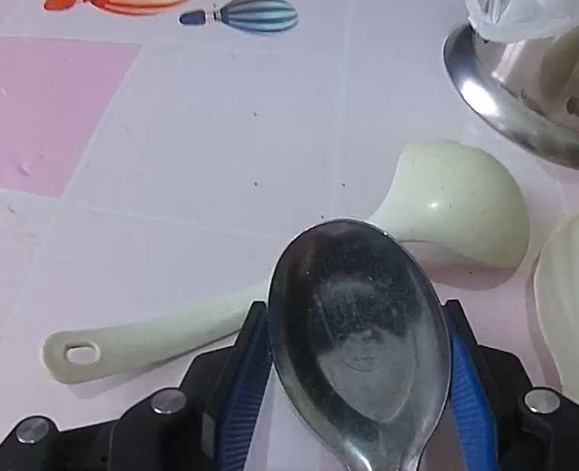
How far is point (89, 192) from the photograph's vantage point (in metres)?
0.16

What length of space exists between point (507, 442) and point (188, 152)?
0.482 feet

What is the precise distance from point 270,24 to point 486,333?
0.585ft

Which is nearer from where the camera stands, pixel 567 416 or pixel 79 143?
pixel 567 416

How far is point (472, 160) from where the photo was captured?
0.499 feet

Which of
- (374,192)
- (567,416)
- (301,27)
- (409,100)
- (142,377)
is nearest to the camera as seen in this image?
(567,416)

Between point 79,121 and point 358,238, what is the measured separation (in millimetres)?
129

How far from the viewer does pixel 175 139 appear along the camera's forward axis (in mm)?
178

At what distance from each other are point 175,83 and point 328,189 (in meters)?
0.09

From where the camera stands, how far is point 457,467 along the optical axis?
4.69 inches

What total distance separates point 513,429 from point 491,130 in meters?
0.16

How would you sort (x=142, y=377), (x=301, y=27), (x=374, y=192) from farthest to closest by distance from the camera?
(x=301, y=27) > (x=374, y=192) > (x=142, y=377)

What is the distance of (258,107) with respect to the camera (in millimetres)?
191

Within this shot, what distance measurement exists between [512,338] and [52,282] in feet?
0.50

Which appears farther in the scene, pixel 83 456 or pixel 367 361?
pixel 367 361

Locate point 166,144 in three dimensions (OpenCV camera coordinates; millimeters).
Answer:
(-48, -34, 177)

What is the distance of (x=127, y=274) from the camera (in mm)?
146

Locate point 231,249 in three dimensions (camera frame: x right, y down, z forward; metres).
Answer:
(-0.019, 0.005, 0.154)

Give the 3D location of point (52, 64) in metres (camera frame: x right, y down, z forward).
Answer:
(-0.119, -0.079, 0.198)

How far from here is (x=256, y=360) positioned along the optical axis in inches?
4.11

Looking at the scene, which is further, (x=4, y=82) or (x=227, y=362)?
(x=4, y=82)

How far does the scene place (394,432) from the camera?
0.319ft

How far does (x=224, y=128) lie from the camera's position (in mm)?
184
